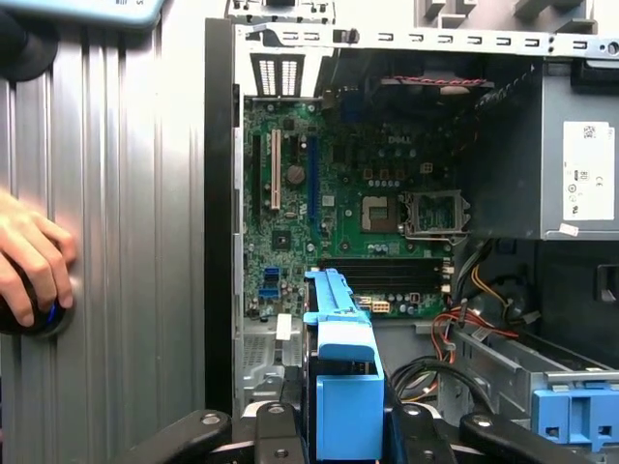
measured depth of the white label at column 588, row 173 ... 30.0 cm
d(the green motherboard at column 368, row 203, the spot at column 345, row 413) ... 33.4 cm
distance from the grey power supply at column 518, row 164 to the white label at column 588, row 173 ... 5.1 cm
measured depth of the grey power supply at column 518, row 164 ... 32.8 cm
